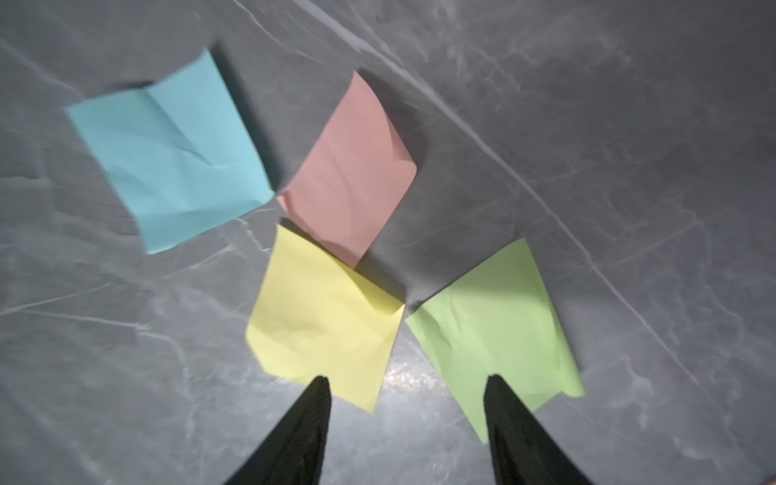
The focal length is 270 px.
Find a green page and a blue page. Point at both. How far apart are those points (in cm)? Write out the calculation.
Green page: at (486, 327), depth ≈ 14.1 cm
Blue page: at (165, 137), depth ≈ 14.6 cm
Offset across the image ≈ 19.5 cm
Depth offset = 14.6 - 14.1 = 0.5 cm
Distance = sqrt(offset across the image^2 + depth offset^2) = sqrt(19.5^2 + 0.5^2) = 19.5 cm
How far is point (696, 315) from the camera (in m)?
0.132
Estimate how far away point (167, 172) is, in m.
0.146
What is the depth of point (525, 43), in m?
0.128
